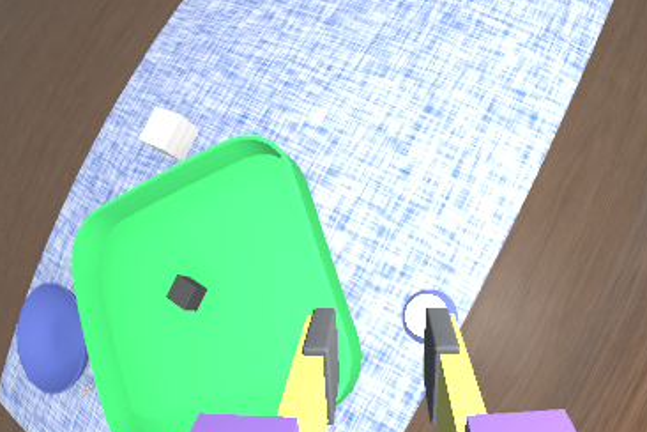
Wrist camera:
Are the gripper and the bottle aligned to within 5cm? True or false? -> false
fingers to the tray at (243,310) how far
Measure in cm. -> 40.4cm
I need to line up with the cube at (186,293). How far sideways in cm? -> left: 20.1cm
